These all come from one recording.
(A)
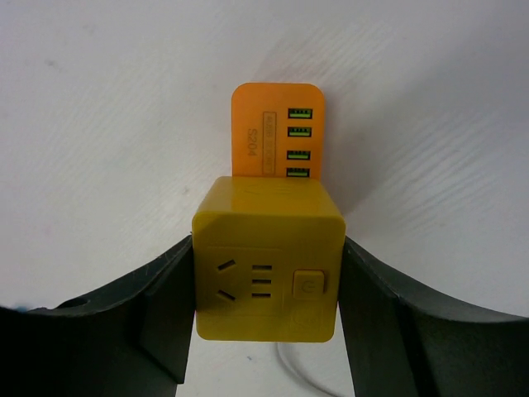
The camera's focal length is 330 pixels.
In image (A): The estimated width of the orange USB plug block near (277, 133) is 4.7 centimeters.
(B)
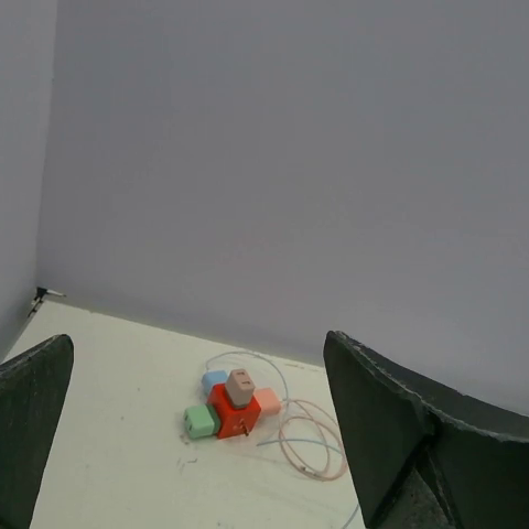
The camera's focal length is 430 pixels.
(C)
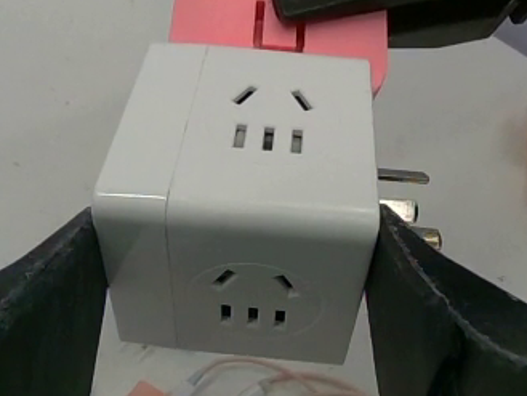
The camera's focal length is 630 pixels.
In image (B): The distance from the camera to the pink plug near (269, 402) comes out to 67.1 centimeters.
